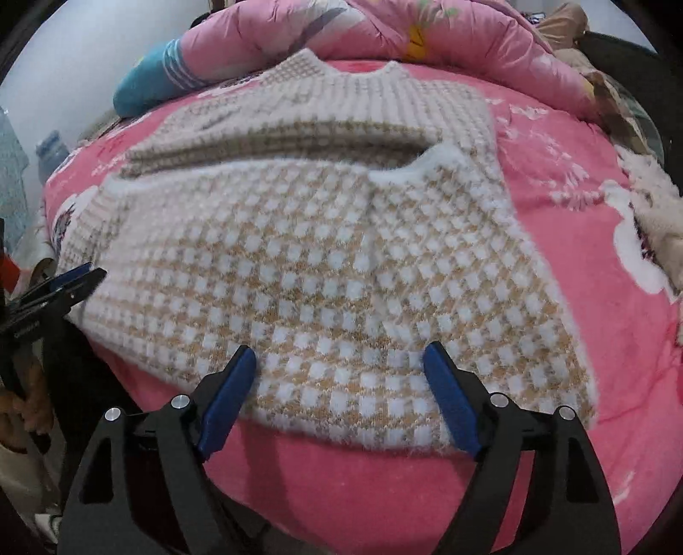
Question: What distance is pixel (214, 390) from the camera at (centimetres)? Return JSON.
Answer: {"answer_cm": 7.7}

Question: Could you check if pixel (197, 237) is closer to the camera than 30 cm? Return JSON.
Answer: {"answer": true}

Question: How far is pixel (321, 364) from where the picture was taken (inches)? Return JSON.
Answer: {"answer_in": 4.2}

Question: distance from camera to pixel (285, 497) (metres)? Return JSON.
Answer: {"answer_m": 0.086}

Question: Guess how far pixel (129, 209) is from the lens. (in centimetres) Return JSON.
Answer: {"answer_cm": 16.9}

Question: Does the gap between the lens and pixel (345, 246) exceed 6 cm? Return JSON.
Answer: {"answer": true}

